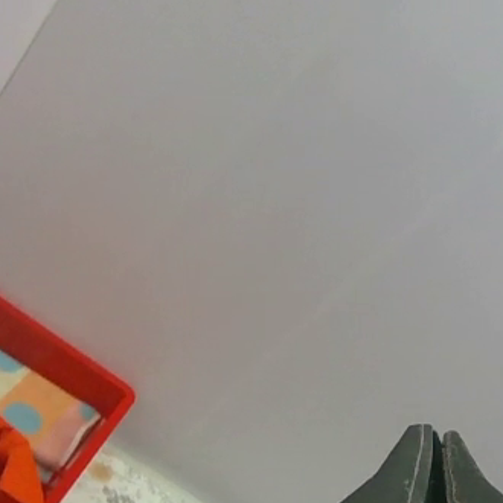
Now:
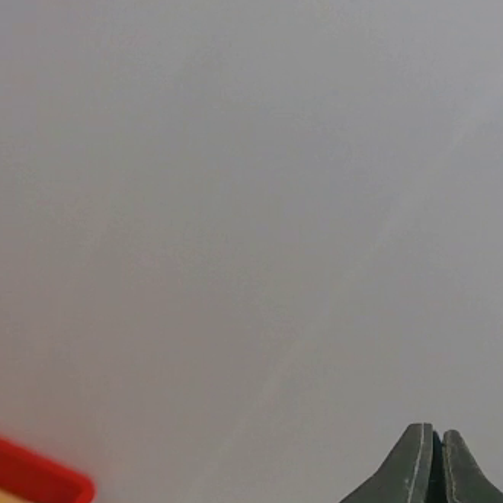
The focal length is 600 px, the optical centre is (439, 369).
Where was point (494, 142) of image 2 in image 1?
[491, 183]
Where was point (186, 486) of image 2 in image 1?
[209, 404]
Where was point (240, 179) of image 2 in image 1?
[309, 177]
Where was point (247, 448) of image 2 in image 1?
[266, 379]
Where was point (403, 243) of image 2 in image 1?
[416, 241]
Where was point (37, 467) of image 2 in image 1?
[92, 371]
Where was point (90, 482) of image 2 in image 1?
[132, 390]
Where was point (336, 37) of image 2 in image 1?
[398, 96]
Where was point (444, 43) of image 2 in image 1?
[469, 113]
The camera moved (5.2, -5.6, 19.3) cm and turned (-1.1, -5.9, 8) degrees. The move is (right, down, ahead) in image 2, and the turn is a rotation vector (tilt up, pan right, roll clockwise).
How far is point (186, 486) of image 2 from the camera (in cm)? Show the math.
Same point in image 1: (209, 404)
Lens distortion: small
Without the rotation = (209, 404) rotated by (1.1, 5.9, -8) degrees = (283, 418)
Disparity in x = 283 - 186 = 97 px
Pixels from centre = 283 - 439 = -156 px
Depth = (focal length × move right - pixels from centre × move ahead) / disparity = (600 × 5.2 - (-156) × 19.3) / 97 = (3120 - (-3010.8)) / 97 = 6130.8 / 97 = 63.2 cm
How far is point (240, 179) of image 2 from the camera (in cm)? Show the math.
Same point in image 1: (309, 177)
Lens distortion: small
Without the rotation = (309, 177) rotated by (1.1, 5.9, -8) degrees = (346, 184)
Disparity in x = 346 - 240 = 106 px
Pixels from centre = 346 - 439 = -93 px
Depth = (focal length × move right - pixels from centre × move ahead) / disparity = (600 × 5.2 - (-93) × 19.3) / 106 = (3120 - (-1794.9)) / 106 = 4914.9 / 106 = 46.4 cm
